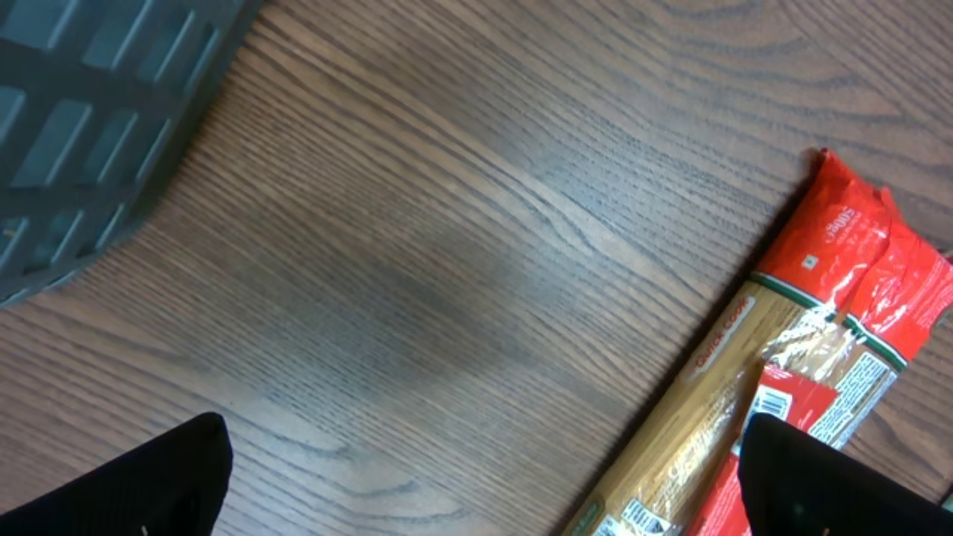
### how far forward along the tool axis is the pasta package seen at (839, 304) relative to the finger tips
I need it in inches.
roughly 4.4 in

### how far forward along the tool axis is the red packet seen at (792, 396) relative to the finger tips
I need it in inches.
roughly 3.6 in

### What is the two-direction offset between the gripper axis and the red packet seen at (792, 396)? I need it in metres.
right by 0.136 m; down by 0.068 m

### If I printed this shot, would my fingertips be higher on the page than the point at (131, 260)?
no

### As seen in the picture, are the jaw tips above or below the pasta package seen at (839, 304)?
below

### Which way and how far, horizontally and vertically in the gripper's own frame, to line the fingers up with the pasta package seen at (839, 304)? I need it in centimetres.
right by 15.8 cm; down by 3.3 cm

